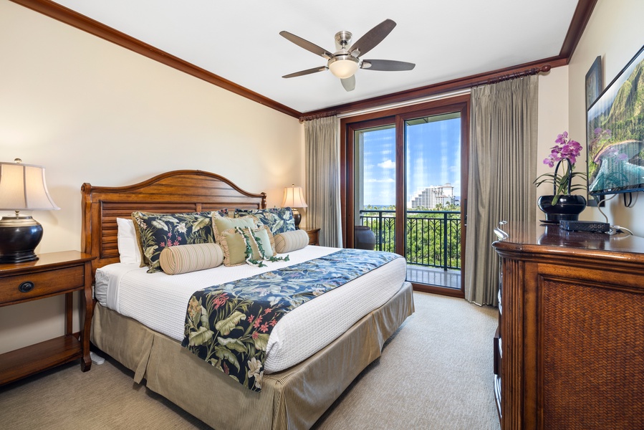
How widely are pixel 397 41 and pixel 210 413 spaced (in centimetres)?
318

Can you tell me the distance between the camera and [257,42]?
2.71m

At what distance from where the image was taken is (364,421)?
1.62 metres

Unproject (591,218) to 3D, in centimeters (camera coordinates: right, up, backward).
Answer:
(230, -3, -247)

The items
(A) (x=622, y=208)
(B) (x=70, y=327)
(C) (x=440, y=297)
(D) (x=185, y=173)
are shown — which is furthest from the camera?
(C) (x=440, y=297)

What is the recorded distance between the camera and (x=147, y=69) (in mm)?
2814

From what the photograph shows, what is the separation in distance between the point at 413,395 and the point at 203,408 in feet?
4.12

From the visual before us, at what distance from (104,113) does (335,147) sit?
113 inches

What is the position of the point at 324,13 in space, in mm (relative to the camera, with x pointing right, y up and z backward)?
(17, 1599, -2307)

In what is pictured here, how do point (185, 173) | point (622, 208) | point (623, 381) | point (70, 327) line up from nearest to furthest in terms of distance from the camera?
point (623, 381) → point (622, 208) → point (70, 327) → point (185, 173)

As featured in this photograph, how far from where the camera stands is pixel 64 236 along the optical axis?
232cm

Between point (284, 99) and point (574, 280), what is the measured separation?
401 cm

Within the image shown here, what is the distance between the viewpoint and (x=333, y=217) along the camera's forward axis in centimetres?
452

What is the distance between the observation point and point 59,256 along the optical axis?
2.07 m

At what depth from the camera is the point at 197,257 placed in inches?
84.8

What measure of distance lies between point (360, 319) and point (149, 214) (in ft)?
6.52

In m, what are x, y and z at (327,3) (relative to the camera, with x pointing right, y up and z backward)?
(0.04, 1.59, -2.18)

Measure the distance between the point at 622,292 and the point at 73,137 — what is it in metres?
3.37

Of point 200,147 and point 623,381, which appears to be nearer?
point 623,381

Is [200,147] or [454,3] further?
[200,147]

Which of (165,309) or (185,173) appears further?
(185,173)

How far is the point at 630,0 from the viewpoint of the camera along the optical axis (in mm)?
1521

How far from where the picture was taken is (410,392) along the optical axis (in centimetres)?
187
